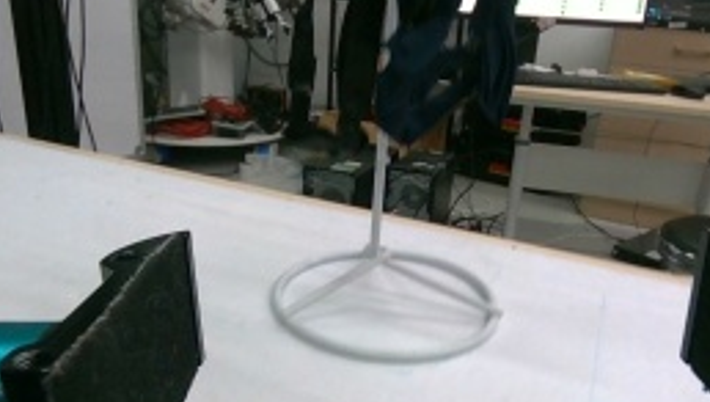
Between pixel [67, 207] and pixel [507, 381], the object deeper in the scene is pixel [67, 207].
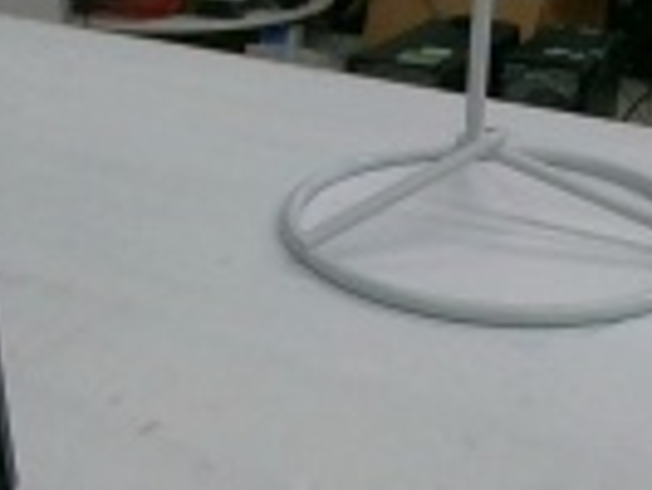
Between pixel [409, 17] and pixel [345, 345], the object deeper in the scene is pixel [409, 17].
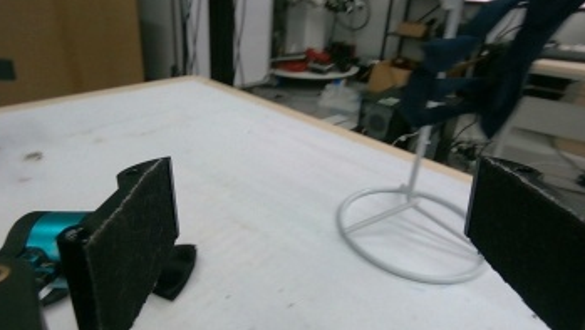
Between pixel [326, 193] and pixel [22, 123], the object deeper in the scene is pixel [22, 123].
